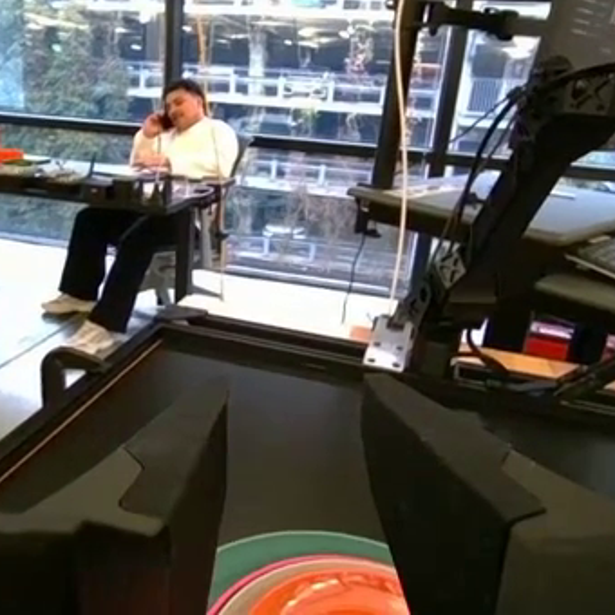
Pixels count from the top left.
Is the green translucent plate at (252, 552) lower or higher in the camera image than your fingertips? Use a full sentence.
In the camera image, the green translucent plate at (252, 552) appears lower than the fingertips.
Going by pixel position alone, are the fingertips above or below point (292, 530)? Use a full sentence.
The fingertips appear above point (292, 530) in the 2D image.
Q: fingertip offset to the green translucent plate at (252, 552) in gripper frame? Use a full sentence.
The gripper-frame move from the fingertips to the green translucent plate is 0.2 centimetres to the left, 25.0 centimetres down and 22.2 centimetres forward.
